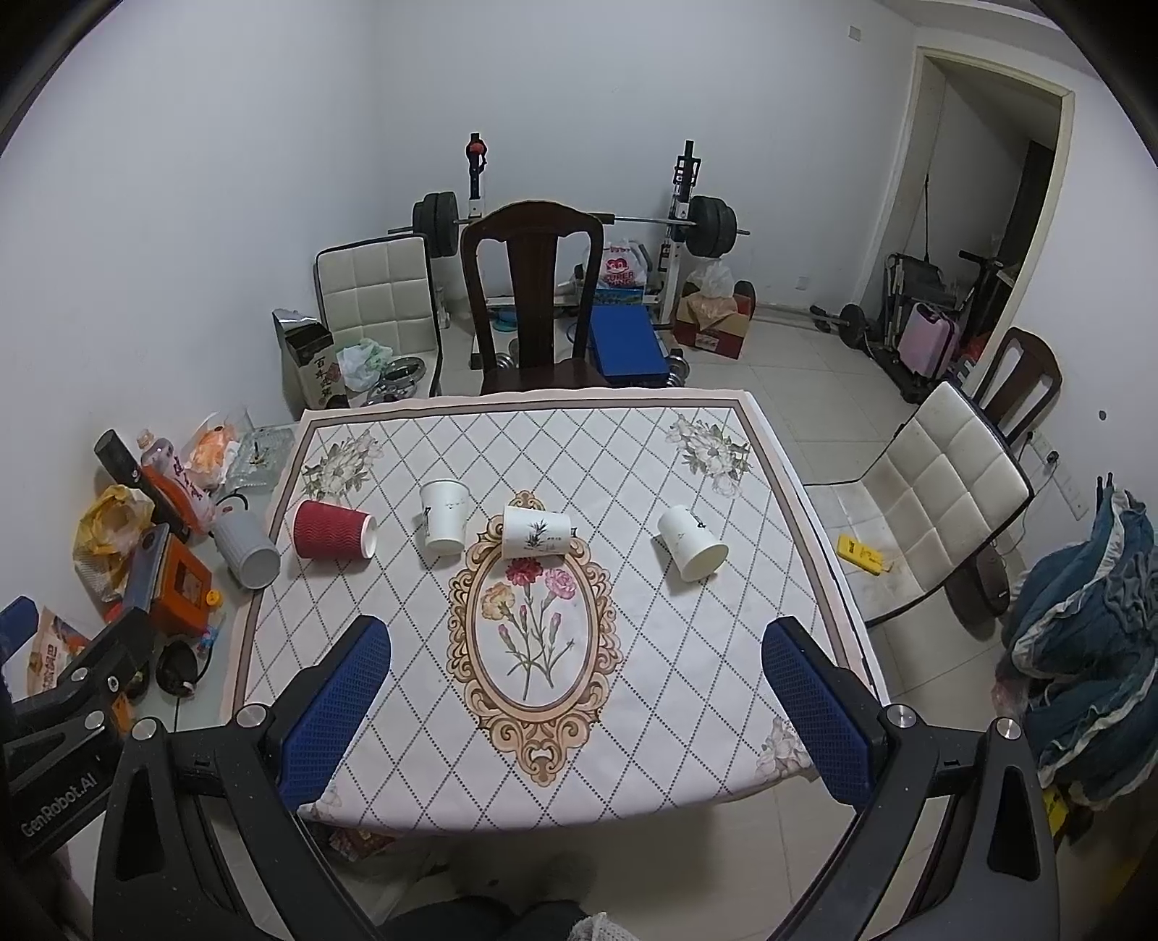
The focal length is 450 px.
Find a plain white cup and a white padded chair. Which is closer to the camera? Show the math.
Plain white cup: at (690, 543), depth ≈ 55.0 cm
White padded chair: at (933, 507), depth ≈ 85.5 cm
Compare the depths: 55.0 < 85.5
Closer: plain white cup
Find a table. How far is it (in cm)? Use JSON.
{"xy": [651, 687], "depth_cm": 48.9}
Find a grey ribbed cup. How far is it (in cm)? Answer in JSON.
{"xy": [247, 551], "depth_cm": 48.7}
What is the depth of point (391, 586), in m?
0.557
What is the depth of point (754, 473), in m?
0.716
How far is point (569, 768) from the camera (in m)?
0.425
